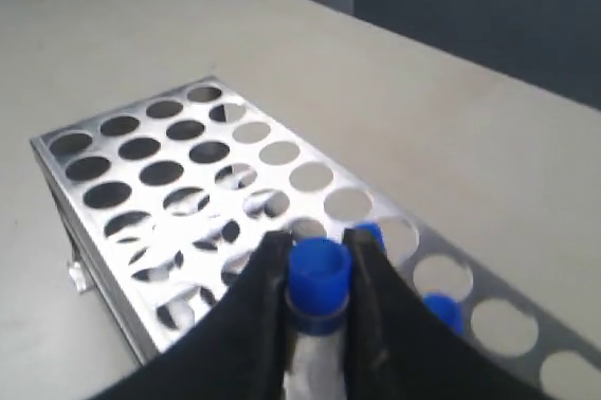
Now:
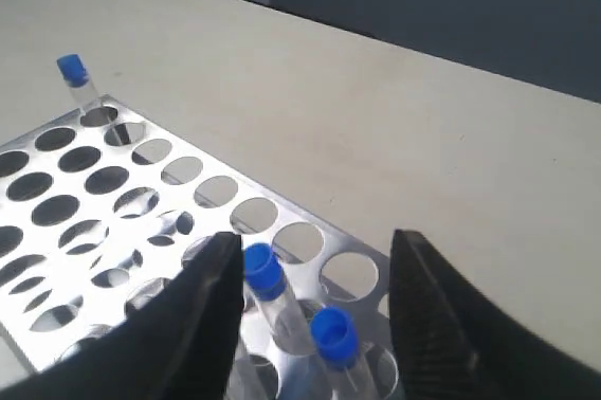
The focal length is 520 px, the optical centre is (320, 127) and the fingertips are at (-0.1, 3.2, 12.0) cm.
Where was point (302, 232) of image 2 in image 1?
[397, 225]
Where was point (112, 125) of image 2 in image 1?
[217, 104]
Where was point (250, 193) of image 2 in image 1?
[344, 183]
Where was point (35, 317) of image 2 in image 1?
[139, 268]
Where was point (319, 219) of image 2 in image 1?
[412, 216]
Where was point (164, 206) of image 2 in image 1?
[261, 184]
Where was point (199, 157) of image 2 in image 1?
[296, 143]
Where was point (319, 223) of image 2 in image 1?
[412, 220]
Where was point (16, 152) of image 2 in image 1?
[128, 117]
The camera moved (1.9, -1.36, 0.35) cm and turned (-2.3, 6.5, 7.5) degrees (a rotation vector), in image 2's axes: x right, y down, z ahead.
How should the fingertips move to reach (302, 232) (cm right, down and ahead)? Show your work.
Same point in image 1: (397, 225)
Lens distortion: small
With the camera's turn undone = (397, 225) rotated by (2.3, -6.5, -7.5) degrees = (348, 196)
Disparity in x = 348 - 302 = 46 px
Pixels from centre = 348 - 320 = 28 px
Depth = (focal length * move right - pixels from centre * move ahead) / disparity = (520 * 1.9 - 28 * 0.35) / 46 = (988 - 9.8) / 46 = 978.2 / 46 = 21.3 cm
Right of the camera = (x - centre x) * depth / focal length = (302 - 320) * 21.3 / 520 = -0.7 cm
Down from the camera = (y - centre y) * depth / focal length = (232 - 127) * 21.3 / 520 = 4.3 cm
From the fingertips = (right, down, depth) - fingertips = (-0.7, 4.3, 21.3) - (-0.1, 3.2, 12.0) = (-0.6, 1.1, 9.3) cm
Between the fingers? no
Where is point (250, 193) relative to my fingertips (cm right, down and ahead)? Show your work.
Same point in image 1: (344, 183)
Lens distortion: small
With the camera's turn undone = (344, 183) rotated by (2.3, -6.5, -7.5) degrees = (291, 162)
Disparity in x = 291 - 250 = 41 px
Pixels from centre = 291 - 320 = -29 px
Depth = (focal length * move right - pixels from centre * move ahead) / disparity = (520 * 1.9 - (-29) * 0.35) / 41 = (988 - (-10.15)) / 41 = 998.15 / 41 = 24.3 cm
Right of the camera = (x - centre x) * depth / focal length = (250 - 320) * 24.3 / 520 = -3.3 cm
Down from the camera = (y - centre y) * depth / focal length = (193 - 127) * 24.3 / 520 = 3.1 cm
From the fingertips = (right, down, depth) - fingertips = (-3.3, 3.1, 24.3) - (-0.1, 3.2, 12.0) = (-3.2, -0.1, 12.3) cm
Between the fingers? no
